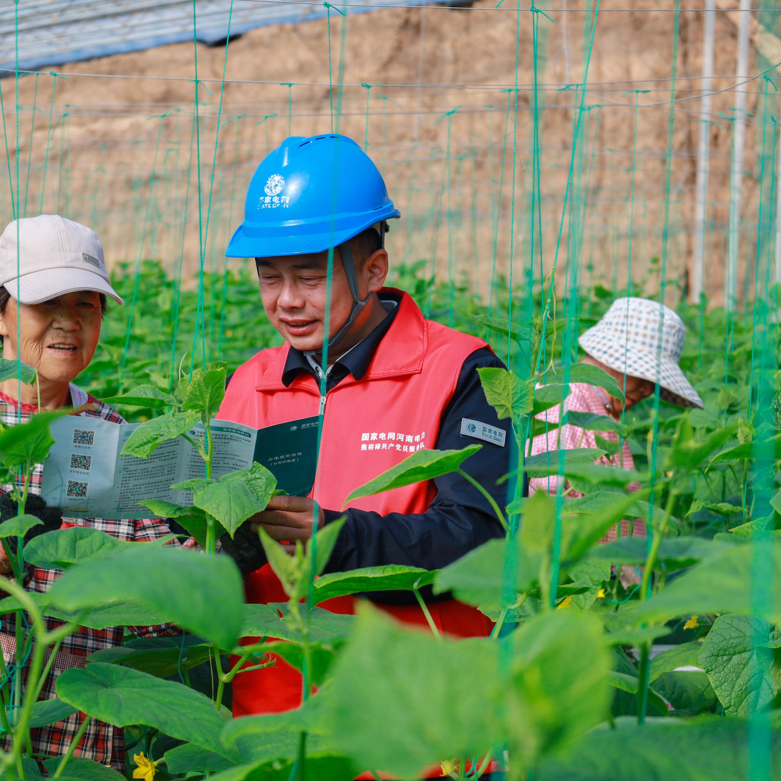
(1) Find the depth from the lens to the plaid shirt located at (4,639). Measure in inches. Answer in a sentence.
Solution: The distance from the camera to the plaid shirt located at (4,639) is 77.2 in.
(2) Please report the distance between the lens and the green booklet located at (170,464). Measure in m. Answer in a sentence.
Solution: The distance from the camera to the green booklet located at (170,464) is 1.841 m.
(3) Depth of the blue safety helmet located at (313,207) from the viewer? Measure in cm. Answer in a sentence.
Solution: The camera is separated from the blue safety helmet located at (313,207) by 210.9 cm.
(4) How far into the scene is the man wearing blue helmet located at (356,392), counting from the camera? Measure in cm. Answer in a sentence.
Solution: From the lens, the man wearing blue helmet located at (356,392) is about 211.8 cm away.
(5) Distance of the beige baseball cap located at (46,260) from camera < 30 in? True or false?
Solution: False.
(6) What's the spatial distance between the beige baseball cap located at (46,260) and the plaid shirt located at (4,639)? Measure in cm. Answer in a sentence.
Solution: The straight-line distance between the beige baseball cap located at (46,260) and the plaid shirt located at (4,639) is 54.4 cm.
